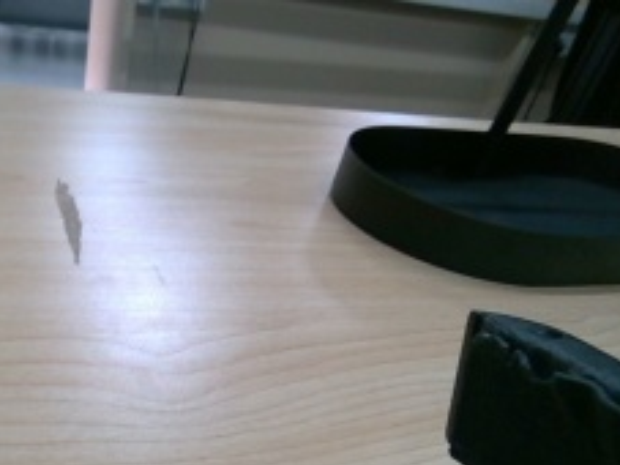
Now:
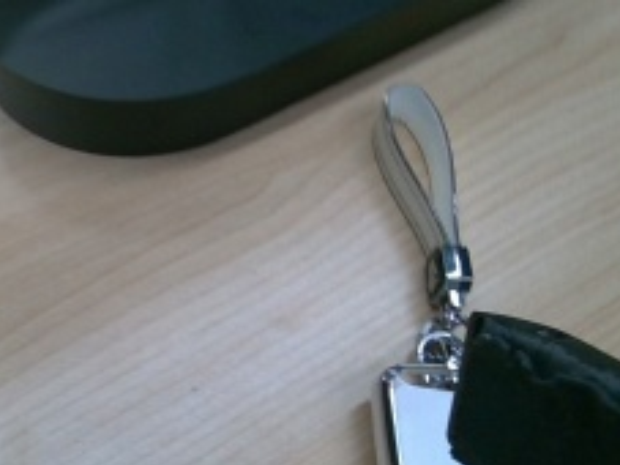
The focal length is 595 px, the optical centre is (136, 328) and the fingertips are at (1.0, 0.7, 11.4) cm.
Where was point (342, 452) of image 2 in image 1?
out of view
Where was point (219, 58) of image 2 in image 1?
[526, 219]
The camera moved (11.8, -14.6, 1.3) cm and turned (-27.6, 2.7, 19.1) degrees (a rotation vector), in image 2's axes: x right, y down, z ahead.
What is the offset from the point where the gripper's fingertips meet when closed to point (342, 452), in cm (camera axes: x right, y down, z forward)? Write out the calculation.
In image 1: out of view, so can't triangulate
Estimated depth ≈ 18.3 cm
Right of the camera = (x - centre x) · depth / focal length = (342 - 136) · 18.3 / 595 = 6.3 cm
Down from the camera = (y - centre y) · depth / focal length = (452 - 328) · 18.3 / 595 = 3.8 cm
Offset = (right, down, depth) - fingertips = (6.3, 3.8, 18.3) - (1.0, 0.7, 11.4) = (5.3, 3.1, 6.9) cm
Between the fingers? no
